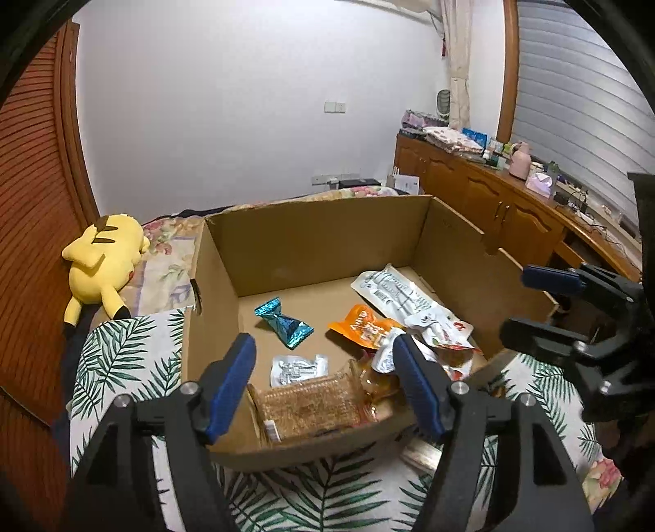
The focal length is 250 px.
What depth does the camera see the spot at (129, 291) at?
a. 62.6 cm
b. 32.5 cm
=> a
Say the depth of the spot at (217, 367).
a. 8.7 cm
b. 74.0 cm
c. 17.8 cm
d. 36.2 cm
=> a
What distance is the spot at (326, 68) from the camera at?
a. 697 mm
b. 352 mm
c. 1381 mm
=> c
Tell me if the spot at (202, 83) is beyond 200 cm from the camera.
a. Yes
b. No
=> b
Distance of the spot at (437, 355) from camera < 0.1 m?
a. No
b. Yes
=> a
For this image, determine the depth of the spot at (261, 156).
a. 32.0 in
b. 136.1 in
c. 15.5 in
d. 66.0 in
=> d
